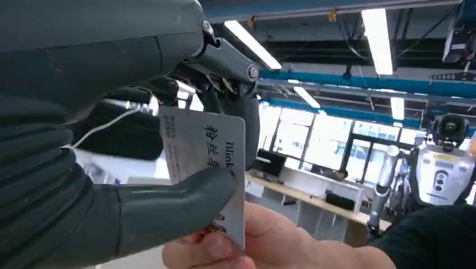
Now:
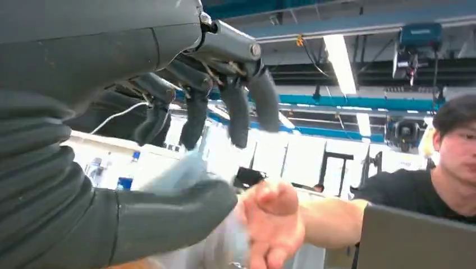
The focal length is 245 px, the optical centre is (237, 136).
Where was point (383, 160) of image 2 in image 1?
[419, 159]
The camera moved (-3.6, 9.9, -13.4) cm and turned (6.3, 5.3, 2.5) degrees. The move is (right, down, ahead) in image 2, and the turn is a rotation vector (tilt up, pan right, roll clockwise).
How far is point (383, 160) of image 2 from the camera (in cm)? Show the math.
In image 1: (419, 159)
Lens distortion: small
With the camera's turn undone = (419, 159) rotated by (-6.3, -5.3, -2.5) degrees = (390, 177)
Parallax in y = 177 - 160 = 17 px
Pixels from centre = 177 - 136 = 41 px
Depth = (focal length * move down - pixels from centre * move ahead) / parallax = (245 * 9.9 - 41 * (-13.4)) / 17 = (2425.5 - (-549.4)) / 17 = 2974.9 / 17 = 175.0 cm
